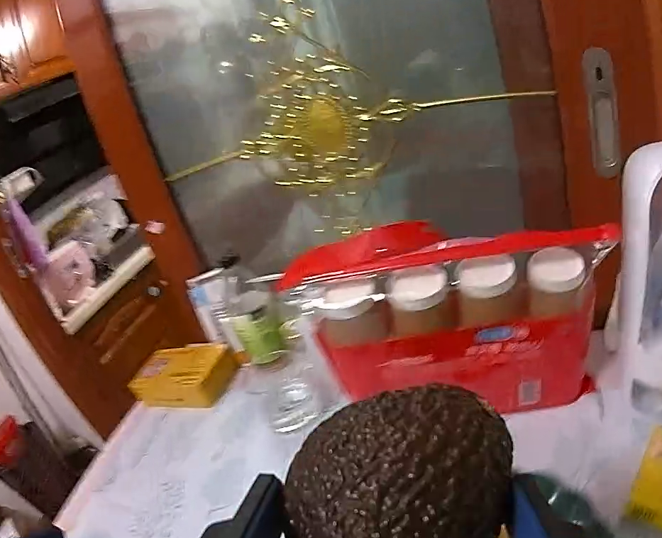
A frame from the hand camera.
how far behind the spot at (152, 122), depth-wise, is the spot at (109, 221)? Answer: 1014 millimetres.
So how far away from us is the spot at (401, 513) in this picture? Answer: 83 millimetres.
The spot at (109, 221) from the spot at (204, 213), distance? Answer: 1200 millimetres.
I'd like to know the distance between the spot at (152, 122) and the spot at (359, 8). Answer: 372 millimetres.
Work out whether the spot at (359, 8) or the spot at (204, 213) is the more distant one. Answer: The spot at (204, 213).
